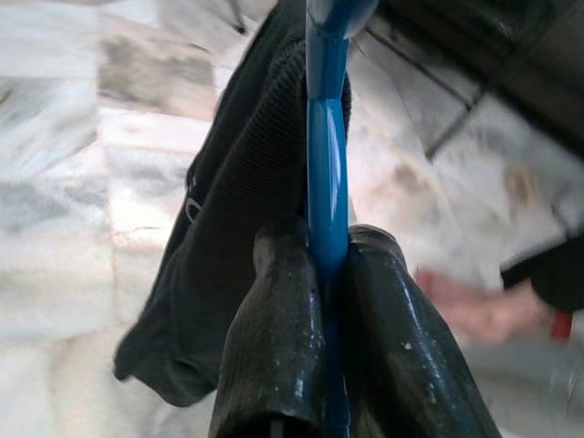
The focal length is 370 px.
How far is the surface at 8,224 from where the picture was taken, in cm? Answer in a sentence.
The surface at 8,224 sits about 75.2 centimetres away.

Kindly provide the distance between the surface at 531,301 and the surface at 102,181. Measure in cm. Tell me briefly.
Approximately 93.9 centimetres.

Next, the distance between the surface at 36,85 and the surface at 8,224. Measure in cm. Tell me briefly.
Close to 38.8 centimetres.

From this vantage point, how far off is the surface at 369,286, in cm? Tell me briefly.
Roughly 6.6 centimetres.

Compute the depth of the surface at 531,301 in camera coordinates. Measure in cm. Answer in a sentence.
The camera is 70.8 centimetres from the surface at 531,301.

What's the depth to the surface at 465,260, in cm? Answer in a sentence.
The camera is 102.0 centimetres from the surface at 465,260.

